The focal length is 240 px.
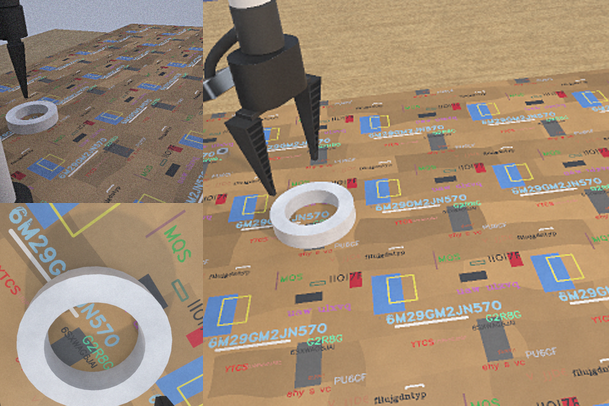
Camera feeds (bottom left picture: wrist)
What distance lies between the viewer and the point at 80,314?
0.645ft

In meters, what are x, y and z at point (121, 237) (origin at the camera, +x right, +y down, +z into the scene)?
(0.014, -0.048, 0.177)

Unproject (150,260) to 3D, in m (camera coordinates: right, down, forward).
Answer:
(0.037, -0.033, 0.185)

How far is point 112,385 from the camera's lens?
0.198m

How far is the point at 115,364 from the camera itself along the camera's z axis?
0.217m

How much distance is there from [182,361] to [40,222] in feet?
0.546

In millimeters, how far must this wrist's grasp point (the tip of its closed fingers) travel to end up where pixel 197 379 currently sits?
146

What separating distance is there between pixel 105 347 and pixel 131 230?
0.320 feet

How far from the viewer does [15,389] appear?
0.719 feet

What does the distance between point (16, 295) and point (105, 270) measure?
7.2cm

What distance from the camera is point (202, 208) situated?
174mm

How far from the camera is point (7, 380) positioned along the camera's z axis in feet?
0.705

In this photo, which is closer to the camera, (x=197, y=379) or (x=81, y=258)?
(x=81, y=258)

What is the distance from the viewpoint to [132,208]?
0.559 feet

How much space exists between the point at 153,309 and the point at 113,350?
2.30 inches

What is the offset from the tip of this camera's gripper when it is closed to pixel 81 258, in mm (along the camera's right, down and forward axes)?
(-3, -84, 56)

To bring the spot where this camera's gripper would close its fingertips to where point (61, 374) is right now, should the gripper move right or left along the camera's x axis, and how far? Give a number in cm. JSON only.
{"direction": "left", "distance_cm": 2.1}

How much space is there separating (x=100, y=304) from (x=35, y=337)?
0.187 ft

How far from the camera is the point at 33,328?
17.2cm

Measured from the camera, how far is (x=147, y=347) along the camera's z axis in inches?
7.25

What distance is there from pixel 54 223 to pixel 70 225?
0.037 ft

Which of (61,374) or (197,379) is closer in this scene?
(61,374)

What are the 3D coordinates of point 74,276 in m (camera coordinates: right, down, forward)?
(-0.018, -0.019, 0.163)
